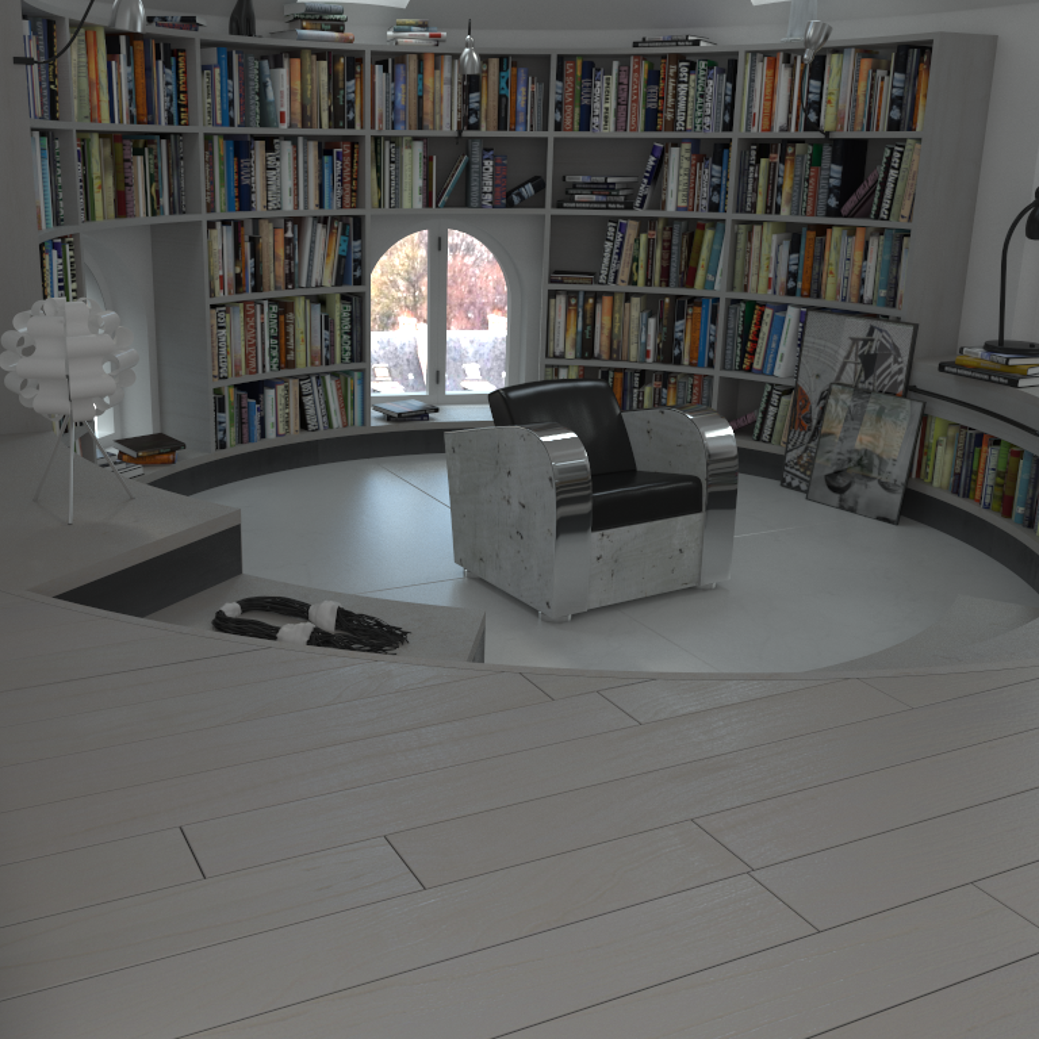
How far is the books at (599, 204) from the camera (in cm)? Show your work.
Edges: (556, 204), (632, 204)
True size ≈ 39.7 cm
Size in the image = 632 - 556 = 76 px
Focal length ≈ 1200 px
Distance from the camera = focal length × true size / size in the image = 1200 × 39.7 / 76 = 626.8 cm
